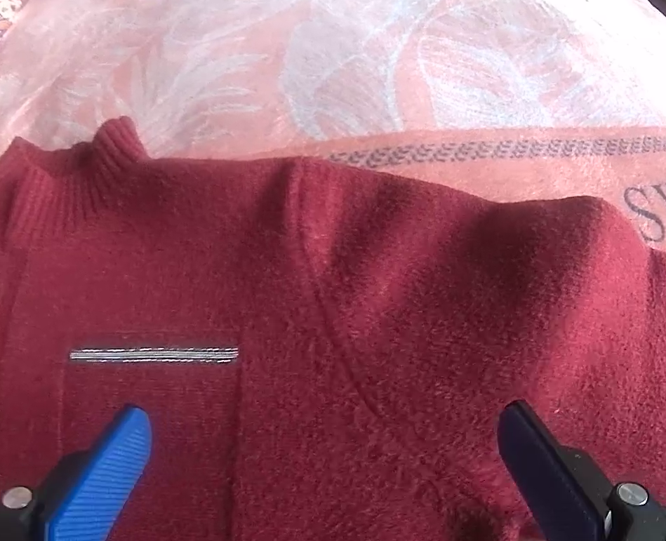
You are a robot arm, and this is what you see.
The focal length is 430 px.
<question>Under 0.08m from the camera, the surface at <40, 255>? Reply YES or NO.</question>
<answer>NO</answer>
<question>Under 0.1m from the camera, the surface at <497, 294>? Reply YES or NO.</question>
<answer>NO</answer>
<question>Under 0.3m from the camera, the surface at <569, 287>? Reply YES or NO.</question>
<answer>YES</answer>
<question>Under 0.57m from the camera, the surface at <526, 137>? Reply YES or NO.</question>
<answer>YES</answer>
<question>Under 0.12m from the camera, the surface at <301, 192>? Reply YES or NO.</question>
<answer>NO</answer>
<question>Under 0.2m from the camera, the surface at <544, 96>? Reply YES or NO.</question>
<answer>NO</answer>
